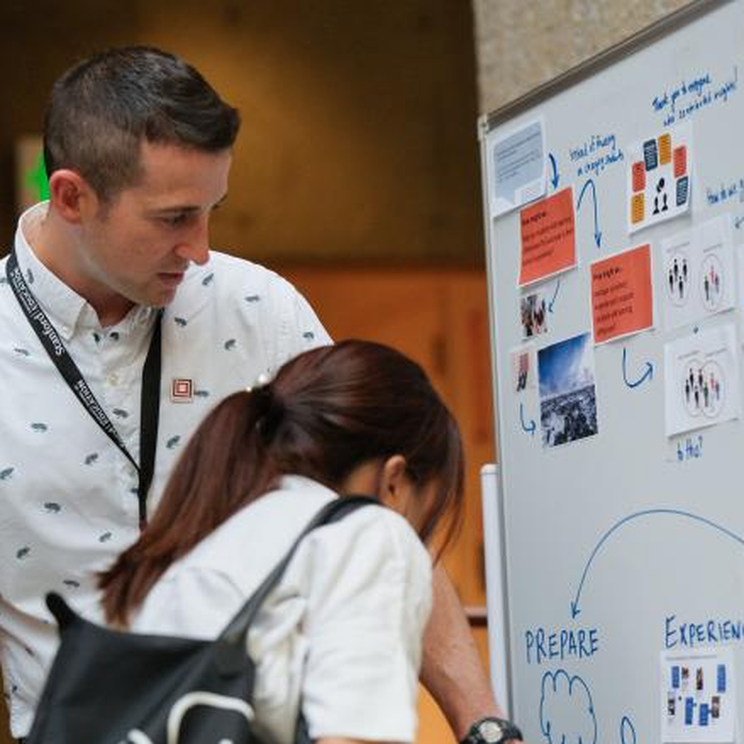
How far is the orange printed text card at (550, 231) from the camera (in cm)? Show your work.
Edges: (569, 187), (521, 286)
Actual span ≈ 16.5 cm
Span in the image = √((569 - 521)² + (286 - 187)²) = 110 px
Focal length ≈ 2080 px
Depth = focal length × actual span / span in the image = 2080 × 16.5 / 110 = 312.0 cm
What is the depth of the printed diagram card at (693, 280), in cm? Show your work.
Edges: (695, 225), (696, 324)
Actual span ≈ 13.2 cm
Span in the image = √((696 - 695)² + (324 - 225)²) = 99 px
Depth = focal length × actual span / span in the image = 2080 × 13.2 / 99 = 277.3 cm
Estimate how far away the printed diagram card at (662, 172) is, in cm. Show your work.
Edges: (686, 125), (629, 230)
Actual span ≈ 16.6 cm
Span in the image = √((686 - 629)² + (230 - 125)²) = 119 px
Depth = focal length × actual span / span in the image = 2080 × 16.6 / 119 = 290.2 cm
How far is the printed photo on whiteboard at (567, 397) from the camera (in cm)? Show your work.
Edges: (562, 340), (570, 443)
Actual span ≈ 15.2 cm
Span in the image = √((570 - 562)² + (443 - 340)²) = 103 px
Depth = focal length × actual span / span in the image = 2080 × 15.2 / 103 = 307.0 cm
